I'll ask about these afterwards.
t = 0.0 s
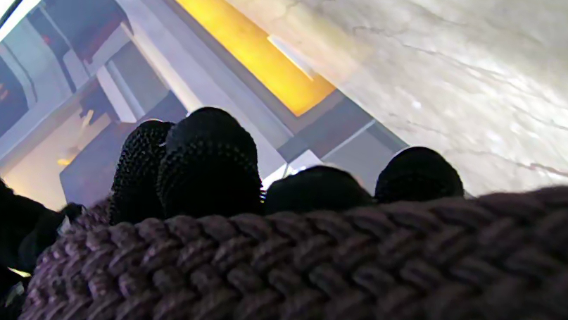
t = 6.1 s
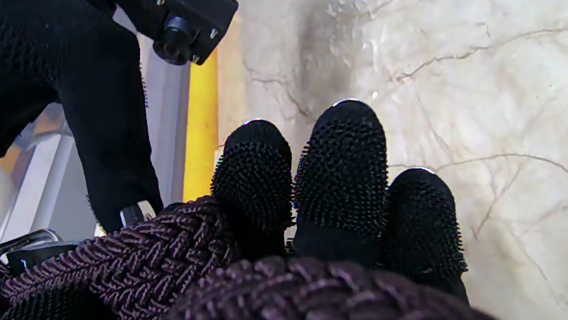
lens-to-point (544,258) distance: 169 mm
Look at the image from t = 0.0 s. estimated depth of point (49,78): 786 mm
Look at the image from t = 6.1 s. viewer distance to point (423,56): 263 mm
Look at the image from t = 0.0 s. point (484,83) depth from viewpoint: 250 mm
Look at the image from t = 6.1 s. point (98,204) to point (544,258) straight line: 173 mm
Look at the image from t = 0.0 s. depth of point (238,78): 603 mm
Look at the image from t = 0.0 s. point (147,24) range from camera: 748 mm
